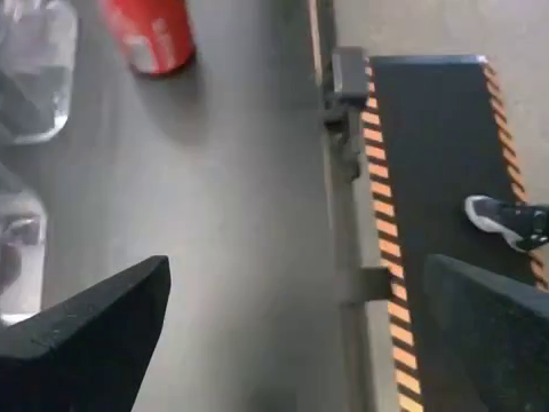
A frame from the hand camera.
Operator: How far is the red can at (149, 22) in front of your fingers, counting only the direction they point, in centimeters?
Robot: 21.1cm.
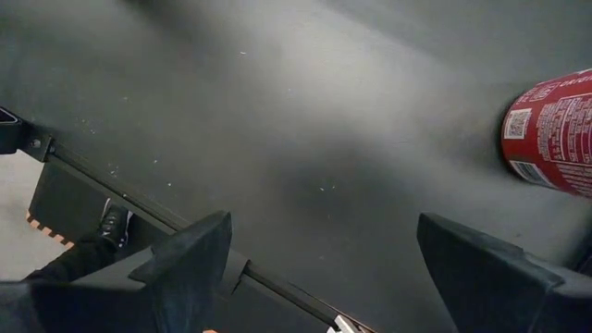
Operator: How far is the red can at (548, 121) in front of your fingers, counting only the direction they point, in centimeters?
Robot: 4.6cm.
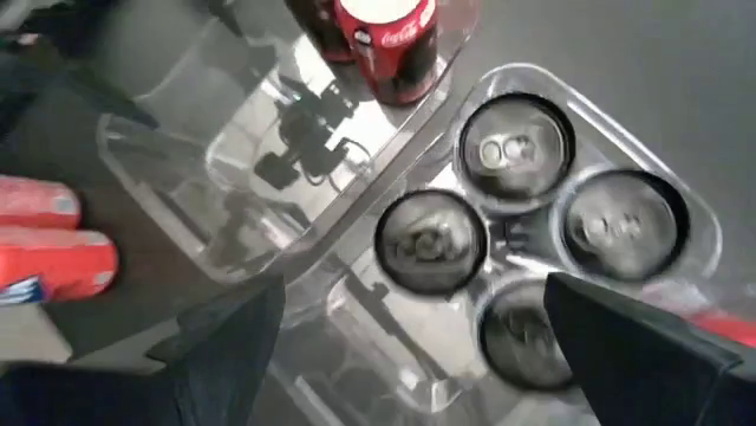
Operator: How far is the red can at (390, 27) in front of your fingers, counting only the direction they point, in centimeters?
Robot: 15.6cm.
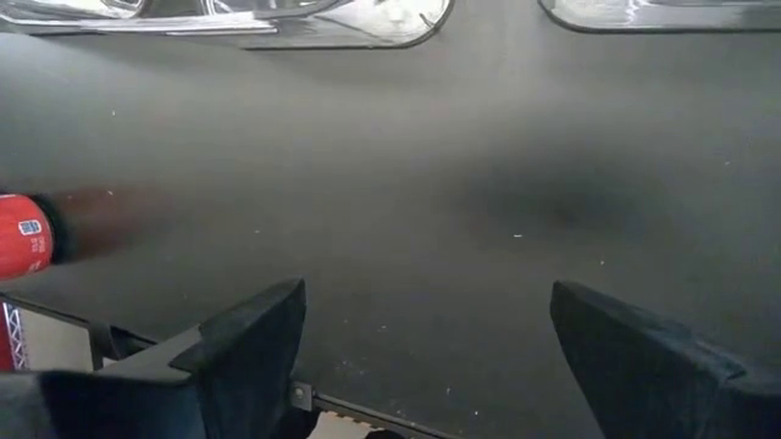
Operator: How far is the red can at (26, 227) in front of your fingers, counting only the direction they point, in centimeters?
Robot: 18.3cm.
